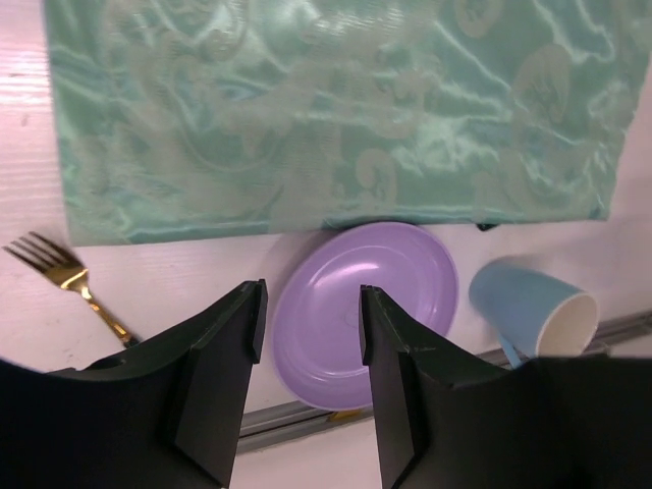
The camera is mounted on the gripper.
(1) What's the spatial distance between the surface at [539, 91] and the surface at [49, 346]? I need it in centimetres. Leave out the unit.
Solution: 47.4
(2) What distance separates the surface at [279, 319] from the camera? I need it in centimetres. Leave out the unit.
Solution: 35.1
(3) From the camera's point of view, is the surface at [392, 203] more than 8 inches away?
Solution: yes
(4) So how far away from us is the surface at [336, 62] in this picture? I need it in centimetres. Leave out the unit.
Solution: 29.9
